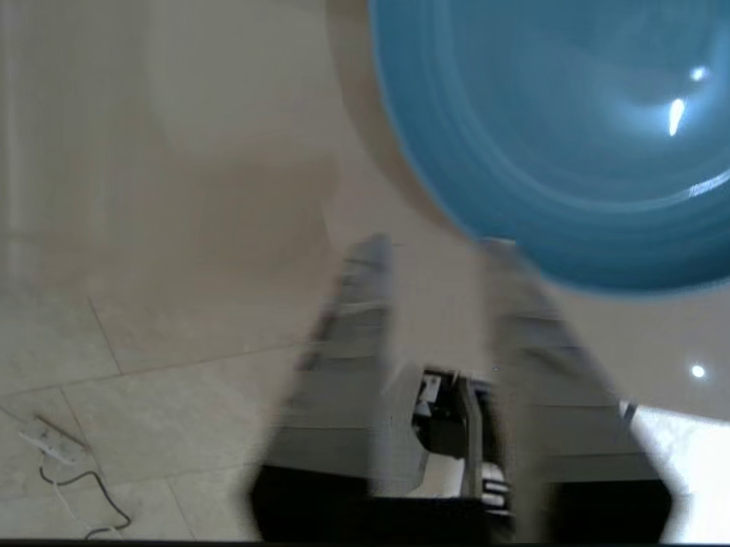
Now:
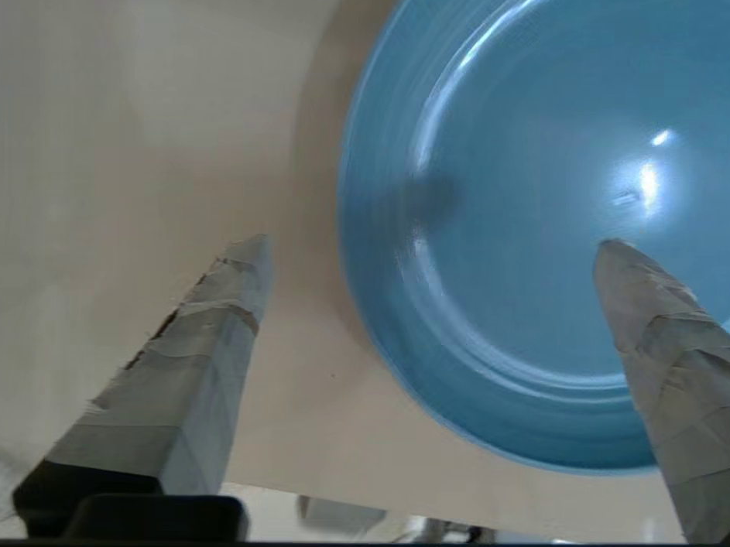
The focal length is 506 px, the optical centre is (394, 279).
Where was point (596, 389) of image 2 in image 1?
[620, 215]
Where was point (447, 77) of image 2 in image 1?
out of view
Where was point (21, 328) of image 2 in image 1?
[75, 167]
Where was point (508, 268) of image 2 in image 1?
[528, 88]
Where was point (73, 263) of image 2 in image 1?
[120, 96]
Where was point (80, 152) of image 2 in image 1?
out of view
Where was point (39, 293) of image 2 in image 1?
[90, 129]
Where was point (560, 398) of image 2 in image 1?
[584, 223]
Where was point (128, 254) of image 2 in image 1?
[168, 85]
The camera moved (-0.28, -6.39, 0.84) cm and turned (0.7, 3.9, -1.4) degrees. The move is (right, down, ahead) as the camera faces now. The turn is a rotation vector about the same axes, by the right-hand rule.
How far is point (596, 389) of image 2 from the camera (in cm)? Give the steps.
Same point in image 1: (620, 215)
Lens distortion: small
Corrected for the turn = (620, 215) rotated by (-0.7, -3.9, 1.4) degrees = (581, 228)
Parallax in y = 228 - 389 = -161 px
Pixels from centre = 228 - 279 = -51 px
Depth = (focal length * move down - pixels from centre * move ahead) / parallax = (506 * (-6.39) - (-51) * 0.84) / (-161) = (-3233.34 - (-42.84)) / (-161) = -3190.5 / (-161) = 19.8 cm
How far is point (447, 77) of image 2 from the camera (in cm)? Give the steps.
Same point in image 1: out of view, so can't triangulate
Depth: about 15.8 cm
